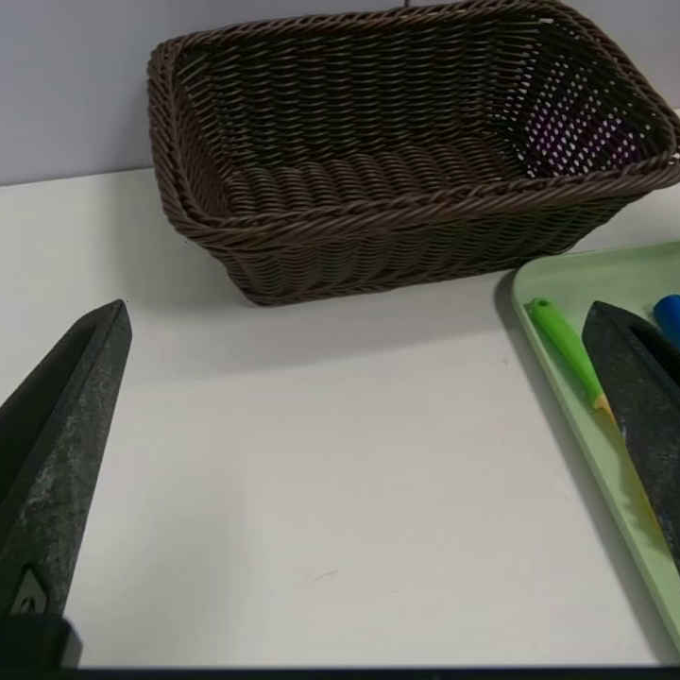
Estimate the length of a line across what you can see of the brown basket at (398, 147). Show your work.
Physical size ≈ 29.4 cm
Opposite edges: (157, 178), (668, 108)
Size in the image = sqrt((668 - 157)^2 + (178 - 108)^2) = 516 px
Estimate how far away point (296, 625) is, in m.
0.287
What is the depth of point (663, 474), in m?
0.094
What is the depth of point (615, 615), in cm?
28.3
